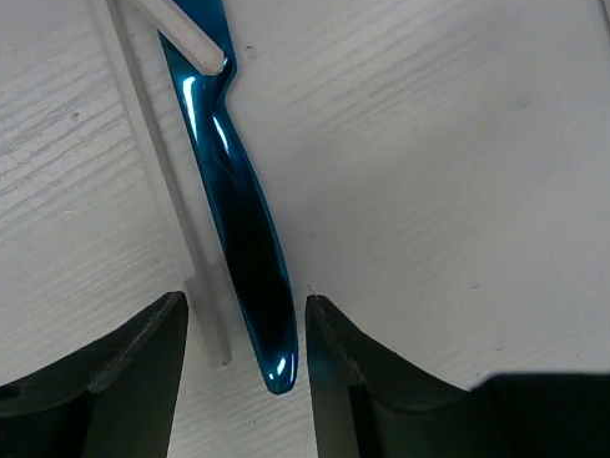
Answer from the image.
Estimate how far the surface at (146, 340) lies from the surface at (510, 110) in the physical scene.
12.5 centimeters
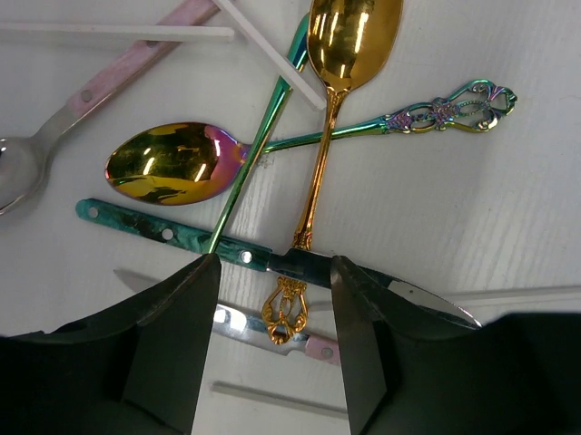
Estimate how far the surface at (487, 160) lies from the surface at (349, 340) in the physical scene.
12.9 centimeters
